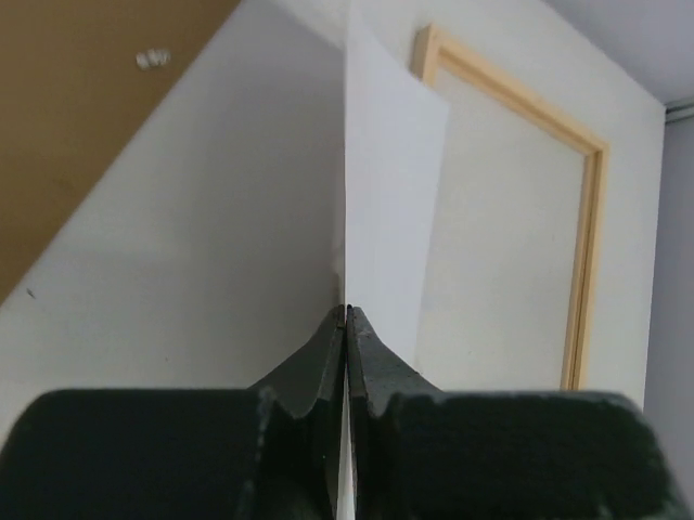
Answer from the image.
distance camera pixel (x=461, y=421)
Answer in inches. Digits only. 1.3
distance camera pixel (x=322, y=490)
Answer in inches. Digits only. 2.6
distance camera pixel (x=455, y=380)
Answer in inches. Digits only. 17.1
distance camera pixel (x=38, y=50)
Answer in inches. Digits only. 9.9
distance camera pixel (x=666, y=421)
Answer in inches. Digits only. 27.1
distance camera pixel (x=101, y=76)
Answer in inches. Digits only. 10.5
